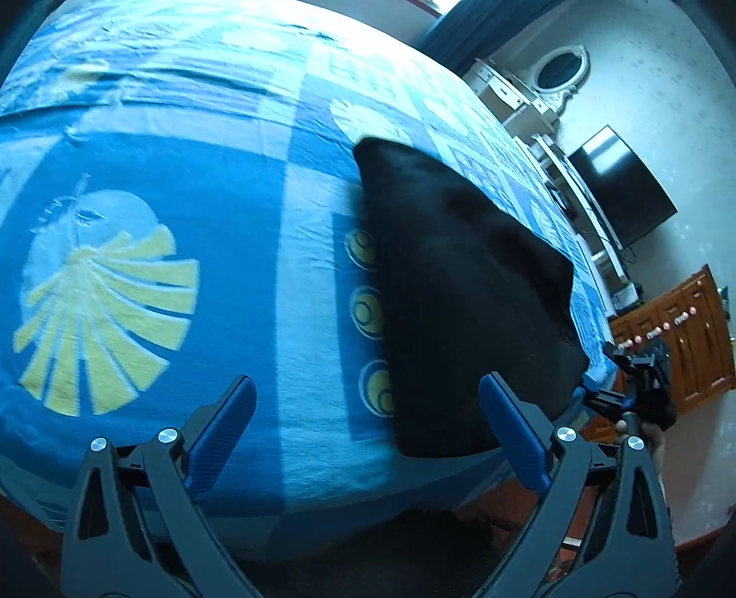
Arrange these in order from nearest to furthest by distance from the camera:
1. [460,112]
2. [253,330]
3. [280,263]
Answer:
[253,330] < [280,263] < [460,112]

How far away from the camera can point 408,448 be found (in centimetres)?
14.8

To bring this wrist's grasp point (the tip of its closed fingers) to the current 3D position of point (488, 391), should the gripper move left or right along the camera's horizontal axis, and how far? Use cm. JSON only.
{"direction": "right", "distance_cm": 4.8}

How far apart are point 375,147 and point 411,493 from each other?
0.28 metres

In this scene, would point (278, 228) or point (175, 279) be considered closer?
point (175, 279)

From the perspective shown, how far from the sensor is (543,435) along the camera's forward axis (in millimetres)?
67

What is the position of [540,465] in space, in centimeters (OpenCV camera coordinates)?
(4.8, 4.7, 5.9)

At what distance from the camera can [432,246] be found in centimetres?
18.5

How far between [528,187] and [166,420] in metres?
0.81

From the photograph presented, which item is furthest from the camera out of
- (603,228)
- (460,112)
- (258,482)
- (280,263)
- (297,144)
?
(603,228)

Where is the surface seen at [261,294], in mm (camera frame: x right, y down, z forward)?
(-60, -3, 153)

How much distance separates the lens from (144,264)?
0.12 metres

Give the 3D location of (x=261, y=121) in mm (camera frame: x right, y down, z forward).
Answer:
(-99, -165, 215)

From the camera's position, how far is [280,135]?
219 millimetres

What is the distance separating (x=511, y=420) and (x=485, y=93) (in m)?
2.83

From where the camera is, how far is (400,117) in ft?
1.24

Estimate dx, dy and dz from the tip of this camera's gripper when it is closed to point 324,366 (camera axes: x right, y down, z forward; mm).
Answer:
(-24, 3, 25)

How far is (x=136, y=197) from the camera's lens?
0.13 metres

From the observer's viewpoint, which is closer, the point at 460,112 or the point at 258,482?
the point at 258,482

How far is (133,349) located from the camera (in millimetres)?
101

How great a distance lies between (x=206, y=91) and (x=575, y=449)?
1.206 feet

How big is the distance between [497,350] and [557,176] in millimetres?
2145

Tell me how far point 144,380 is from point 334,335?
0.11 m

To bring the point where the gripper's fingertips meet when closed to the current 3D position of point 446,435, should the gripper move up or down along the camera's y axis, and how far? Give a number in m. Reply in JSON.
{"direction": "down", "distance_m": 0.040}

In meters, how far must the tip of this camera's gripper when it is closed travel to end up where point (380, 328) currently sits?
0.06

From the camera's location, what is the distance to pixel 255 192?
18.0cm

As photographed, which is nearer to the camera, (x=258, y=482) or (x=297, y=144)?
(x=258, y=482)
